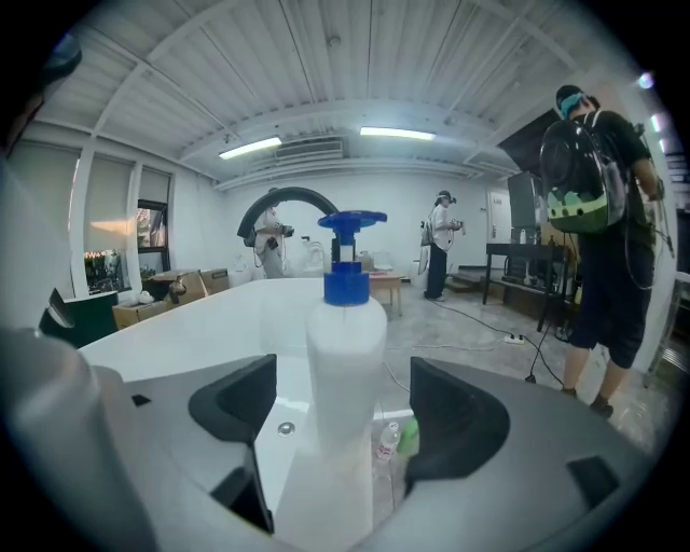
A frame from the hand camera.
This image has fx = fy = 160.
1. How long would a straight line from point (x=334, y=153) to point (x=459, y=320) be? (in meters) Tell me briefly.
Best guess: 3.33 meters.
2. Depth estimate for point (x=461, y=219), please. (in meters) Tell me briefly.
3.14 meters or so.
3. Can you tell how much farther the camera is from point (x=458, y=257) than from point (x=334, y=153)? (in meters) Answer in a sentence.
It's 0.70 meters farther away.
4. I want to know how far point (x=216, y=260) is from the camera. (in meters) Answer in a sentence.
Point (x=216, y=260) sits about 3.34 meters away.
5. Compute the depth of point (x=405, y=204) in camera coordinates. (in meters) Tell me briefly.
Close to 3.18 meters.
